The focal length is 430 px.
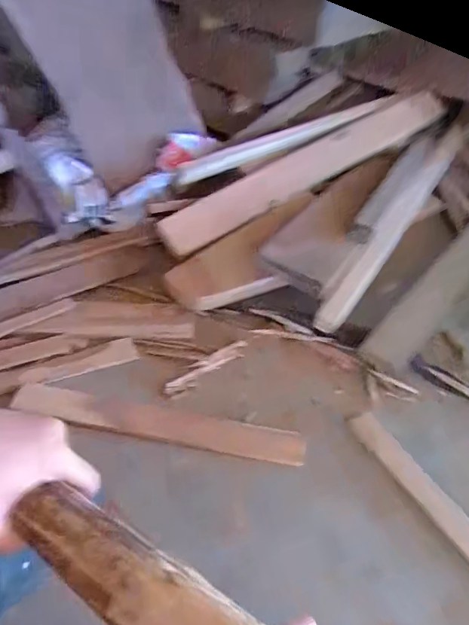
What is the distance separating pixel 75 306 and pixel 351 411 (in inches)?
19.04

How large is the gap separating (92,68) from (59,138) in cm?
14.2

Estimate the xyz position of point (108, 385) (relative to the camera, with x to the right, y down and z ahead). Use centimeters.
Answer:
(-19.1, 11.0, 65.0)

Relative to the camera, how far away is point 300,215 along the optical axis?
2.558ft

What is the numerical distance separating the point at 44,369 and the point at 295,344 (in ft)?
1.306

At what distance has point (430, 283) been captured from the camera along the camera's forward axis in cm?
73.7

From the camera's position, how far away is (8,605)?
45.1 centimetres

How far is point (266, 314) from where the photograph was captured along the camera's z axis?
0.721 metres

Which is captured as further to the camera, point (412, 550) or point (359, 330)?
point (359, 330)

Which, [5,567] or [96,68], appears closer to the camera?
[5,567]

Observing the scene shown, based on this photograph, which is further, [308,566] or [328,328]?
[328,328]

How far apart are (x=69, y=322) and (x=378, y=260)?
54.5 cm

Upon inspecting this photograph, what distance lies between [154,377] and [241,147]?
1.526 feet

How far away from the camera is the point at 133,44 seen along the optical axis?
0.727m

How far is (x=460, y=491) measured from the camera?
0.570 m

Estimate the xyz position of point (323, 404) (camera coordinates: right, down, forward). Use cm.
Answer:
(13.3, 13.7, 63.9)

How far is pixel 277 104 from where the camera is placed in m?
0.905

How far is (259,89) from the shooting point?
1060mm

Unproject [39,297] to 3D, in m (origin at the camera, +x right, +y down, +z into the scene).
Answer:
(-0.333, -0.025, 0.732)

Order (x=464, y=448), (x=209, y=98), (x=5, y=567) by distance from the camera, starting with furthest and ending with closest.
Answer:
(x=209, y=98) → (x=464, y=448) → (x=5, y=567)

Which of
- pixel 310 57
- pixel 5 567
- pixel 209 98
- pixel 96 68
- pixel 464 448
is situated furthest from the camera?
pixel 209 98

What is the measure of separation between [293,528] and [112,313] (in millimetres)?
435

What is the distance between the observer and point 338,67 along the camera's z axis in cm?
91.7
